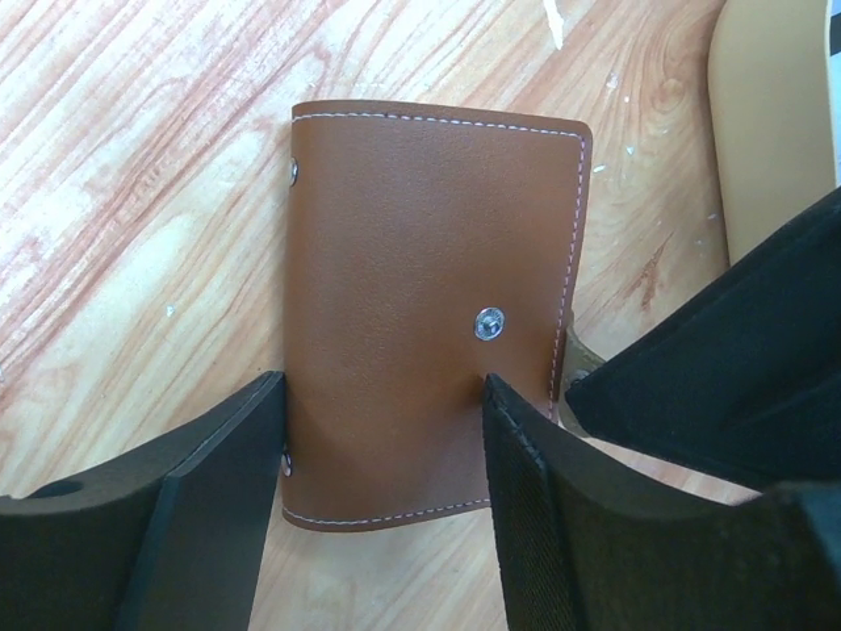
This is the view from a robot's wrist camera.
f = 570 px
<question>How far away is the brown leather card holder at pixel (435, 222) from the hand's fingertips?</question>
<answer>I'd put it at 4.5 centimetres.</answer>
